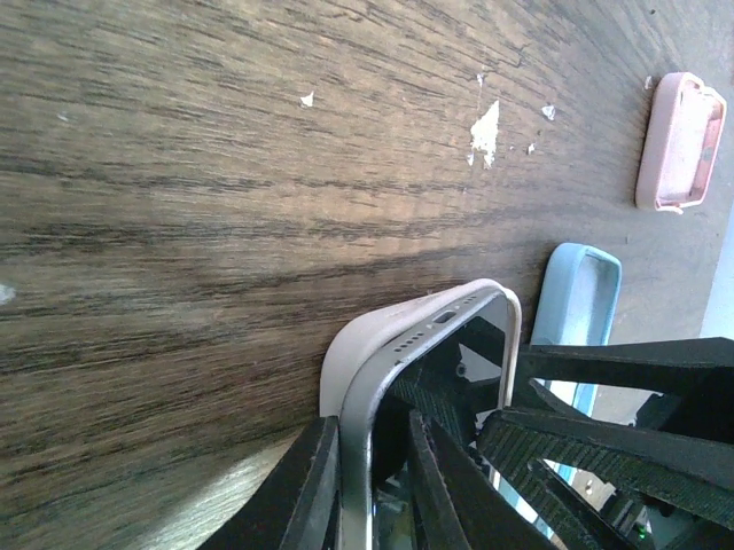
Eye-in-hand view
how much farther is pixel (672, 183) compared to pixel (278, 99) Something like 22.1 centimeters.
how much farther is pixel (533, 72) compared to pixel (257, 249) Something like 6.1 centimeters.
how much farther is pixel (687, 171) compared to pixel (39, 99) Something like 27.3 centimeters.
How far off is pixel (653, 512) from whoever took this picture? I'd estimate 15.4 centimeters.
